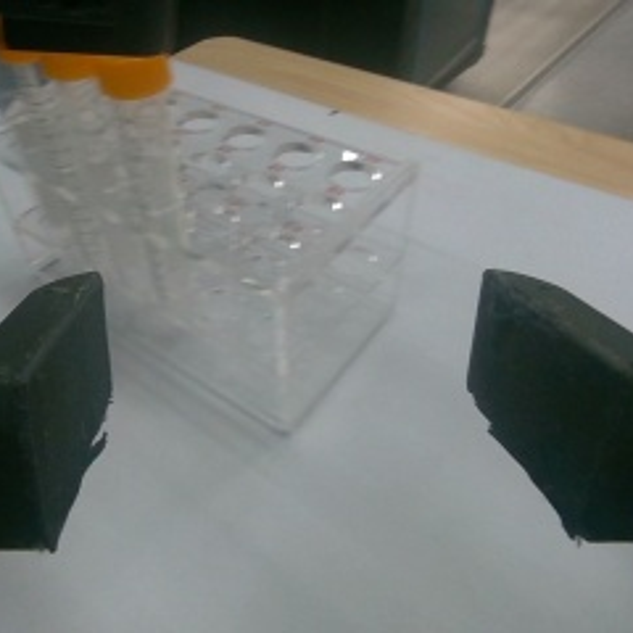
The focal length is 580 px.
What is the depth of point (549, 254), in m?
0.269
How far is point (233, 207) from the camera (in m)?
0.191
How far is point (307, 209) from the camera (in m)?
0.186
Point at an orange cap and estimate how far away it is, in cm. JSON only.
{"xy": [135, 77], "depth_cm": 15.4}
